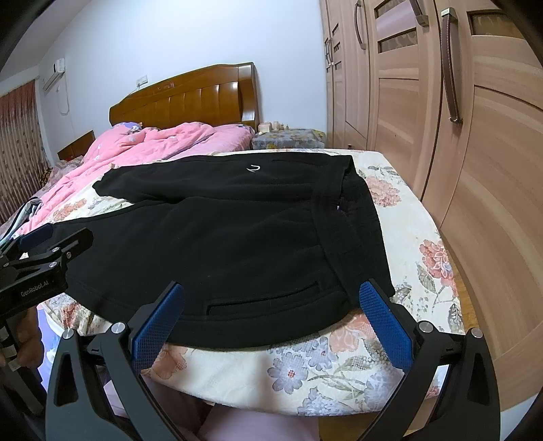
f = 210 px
Along the camera's viewing axis, pixel (324, 49) is 122 centimeters out.
Between pixel (240, 389) and pixel (199, 160), the greater distance from the camera belongs to pixel (199, 160).
Of the two, pixel (192, 142) and pixel (104, 189), the farther is pixel (192, 142).
Looking at pixel (106, 153) and pixel (345, 254), the one further back is pixel (106, 153).
The distance from pixel (104, 189) to pixel (345, 254) is 78 centimeters.
